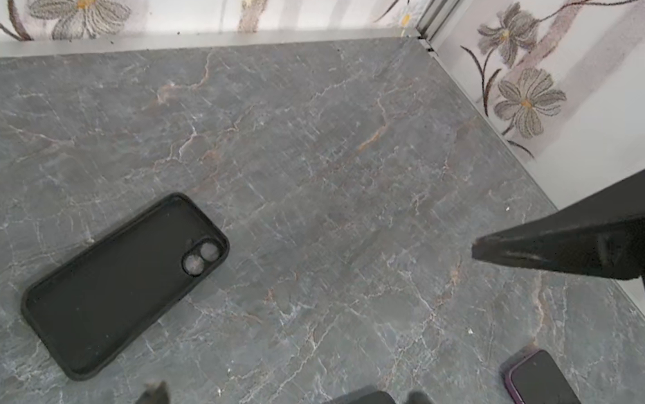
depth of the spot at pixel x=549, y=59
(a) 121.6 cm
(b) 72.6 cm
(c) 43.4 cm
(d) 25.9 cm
b
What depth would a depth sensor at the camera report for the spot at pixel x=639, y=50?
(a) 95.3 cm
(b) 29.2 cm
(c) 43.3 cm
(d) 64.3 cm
d
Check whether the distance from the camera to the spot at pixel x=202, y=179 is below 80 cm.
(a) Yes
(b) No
a
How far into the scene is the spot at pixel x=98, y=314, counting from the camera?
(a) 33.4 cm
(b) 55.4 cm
a
